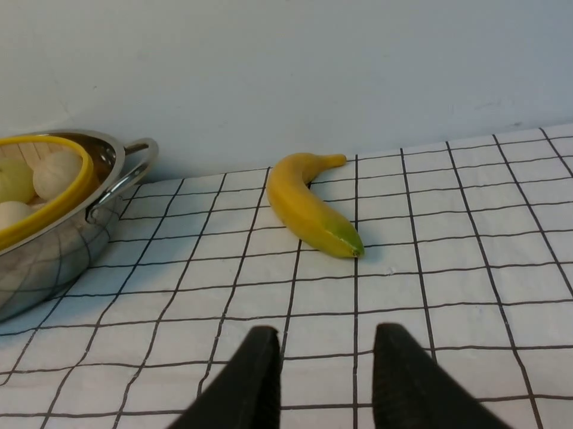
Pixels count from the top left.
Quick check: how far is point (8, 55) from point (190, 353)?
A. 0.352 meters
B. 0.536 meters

A

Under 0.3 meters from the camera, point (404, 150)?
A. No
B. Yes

A

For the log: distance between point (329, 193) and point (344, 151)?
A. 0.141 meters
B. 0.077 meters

B

